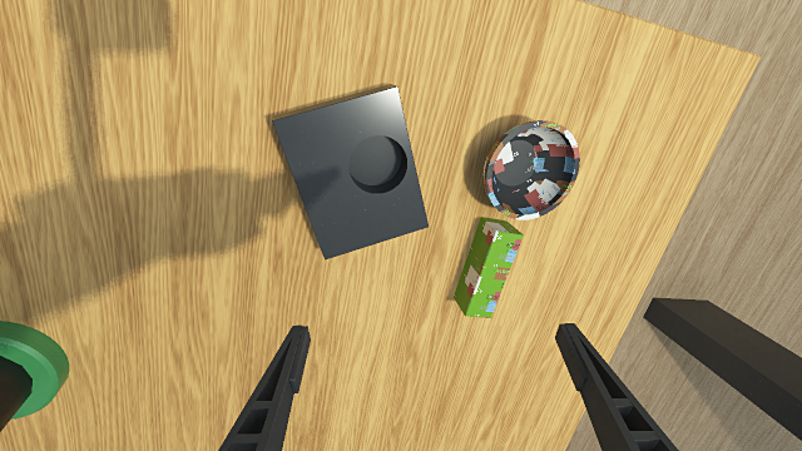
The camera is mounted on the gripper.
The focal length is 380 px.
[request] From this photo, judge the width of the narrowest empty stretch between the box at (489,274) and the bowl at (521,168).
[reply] 14 millimetres
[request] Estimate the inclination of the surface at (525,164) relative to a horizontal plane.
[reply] 0 deg
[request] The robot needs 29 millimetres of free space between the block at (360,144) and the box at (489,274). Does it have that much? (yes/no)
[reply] yes
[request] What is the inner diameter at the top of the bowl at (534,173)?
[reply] 76 millimetres
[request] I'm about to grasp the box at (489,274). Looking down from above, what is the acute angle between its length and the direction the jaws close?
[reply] 75 deg
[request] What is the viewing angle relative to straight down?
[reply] 27 deg
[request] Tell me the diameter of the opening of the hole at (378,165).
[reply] 47 millimetres
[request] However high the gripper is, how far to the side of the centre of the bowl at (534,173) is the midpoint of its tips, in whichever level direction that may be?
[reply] 146 millimetres
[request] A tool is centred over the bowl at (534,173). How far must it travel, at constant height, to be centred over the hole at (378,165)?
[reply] 131 millimetres
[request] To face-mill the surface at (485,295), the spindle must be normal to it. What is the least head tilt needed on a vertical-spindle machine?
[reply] 0 deg
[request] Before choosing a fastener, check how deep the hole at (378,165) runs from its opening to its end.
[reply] 22 millimetres
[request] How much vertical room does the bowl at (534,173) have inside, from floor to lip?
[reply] 31 millimetres
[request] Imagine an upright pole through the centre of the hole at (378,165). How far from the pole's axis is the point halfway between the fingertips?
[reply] 16 millimetres
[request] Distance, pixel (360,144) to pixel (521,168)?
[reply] 151 millimetres
